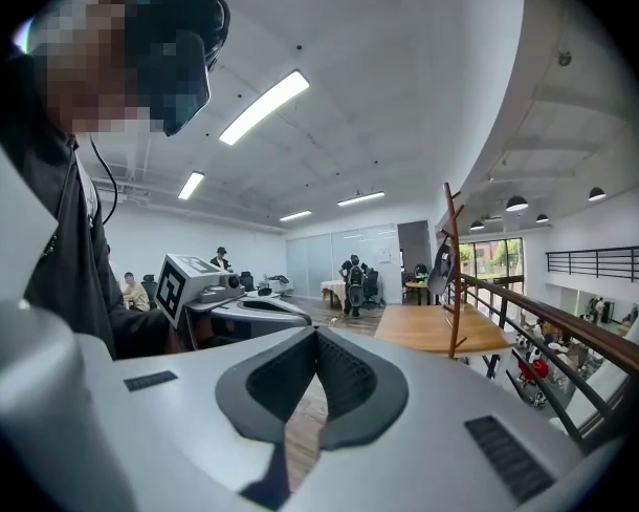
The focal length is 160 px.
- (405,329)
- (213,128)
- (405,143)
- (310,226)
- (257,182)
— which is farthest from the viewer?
(310,226)

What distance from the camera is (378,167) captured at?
145.34 inches

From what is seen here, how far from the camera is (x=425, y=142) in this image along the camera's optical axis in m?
2.582

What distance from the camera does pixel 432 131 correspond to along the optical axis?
7.308ft

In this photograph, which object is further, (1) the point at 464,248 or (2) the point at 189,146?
(1) the point at 464,248

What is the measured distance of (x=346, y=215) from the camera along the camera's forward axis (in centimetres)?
513.1

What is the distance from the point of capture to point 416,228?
4787 millimetres

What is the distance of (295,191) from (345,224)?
6.339 feet

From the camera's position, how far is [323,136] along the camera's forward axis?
2.650 meters

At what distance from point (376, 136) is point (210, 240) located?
16.862ft

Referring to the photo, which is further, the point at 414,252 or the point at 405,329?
the point at 414,252

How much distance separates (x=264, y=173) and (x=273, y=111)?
6.321 feet

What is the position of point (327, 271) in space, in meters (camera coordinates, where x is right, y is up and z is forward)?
(0.270, -0.523, 5.458)

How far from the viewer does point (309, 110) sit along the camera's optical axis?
200.4 cm

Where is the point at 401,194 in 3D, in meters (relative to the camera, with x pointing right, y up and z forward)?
(2.421, 1.793, 4.220)

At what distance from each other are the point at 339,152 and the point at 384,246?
111.24 inches

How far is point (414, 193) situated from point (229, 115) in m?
4.697

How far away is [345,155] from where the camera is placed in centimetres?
325.1

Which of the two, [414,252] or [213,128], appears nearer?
[213,128]

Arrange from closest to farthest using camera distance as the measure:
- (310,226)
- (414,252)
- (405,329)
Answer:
(405,329), (414,252), (310,226)

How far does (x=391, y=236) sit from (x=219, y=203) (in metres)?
5.112

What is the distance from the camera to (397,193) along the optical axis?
14.019 feet

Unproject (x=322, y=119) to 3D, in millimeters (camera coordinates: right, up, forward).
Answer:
(48, 2321, 2207)
